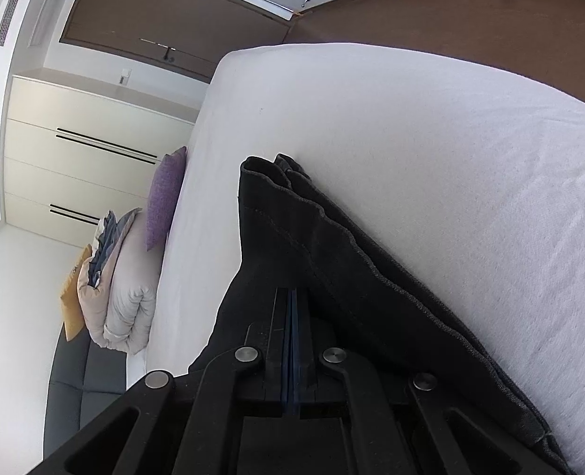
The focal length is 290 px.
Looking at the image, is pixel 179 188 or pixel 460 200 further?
pixel 179 188

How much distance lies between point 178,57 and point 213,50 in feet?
1.139

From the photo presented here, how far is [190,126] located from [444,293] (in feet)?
7.906

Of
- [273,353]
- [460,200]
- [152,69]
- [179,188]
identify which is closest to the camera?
[273,353]

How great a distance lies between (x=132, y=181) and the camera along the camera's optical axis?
227.0cm

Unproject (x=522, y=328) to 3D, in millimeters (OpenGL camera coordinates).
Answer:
(79, -33, -74)

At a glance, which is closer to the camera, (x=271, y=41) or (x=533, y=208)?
(x=533, y=208)

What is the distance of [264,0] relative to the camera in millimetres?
2019

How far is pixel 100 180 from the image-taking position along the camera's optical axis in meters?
2.161

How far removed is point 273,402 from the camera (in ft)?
0.226

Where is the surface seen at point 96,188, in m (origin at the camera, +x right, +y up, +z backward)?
(-1.792, 0.425, -2.197)

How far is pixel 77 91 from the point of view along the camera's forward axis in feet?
5.360

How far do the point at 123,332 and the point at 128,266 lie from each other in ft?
1.121

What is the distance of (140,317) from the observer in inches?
44.75

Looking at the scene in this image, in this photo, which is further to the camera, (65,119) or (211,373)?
(65,119)

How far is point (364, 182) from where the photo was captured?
0.168 m

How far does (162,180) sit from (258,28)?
2.123 m

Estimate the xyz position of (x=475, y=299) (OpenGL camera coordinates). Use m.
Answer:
(0.070, -0.025, -0.094)

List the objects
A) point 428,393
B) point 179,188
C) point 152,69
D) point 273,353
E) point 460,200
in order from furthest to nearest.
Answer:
point 152,69 > point 179,188 > point 460,200 > point 273,353 > point 428,393

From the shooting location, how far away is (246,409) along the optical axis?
2.79 inches

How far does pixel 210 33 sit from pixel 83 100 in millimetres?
1295

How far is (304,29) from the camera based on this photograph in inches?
79.91

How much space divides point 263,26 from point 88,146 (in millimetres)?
1929
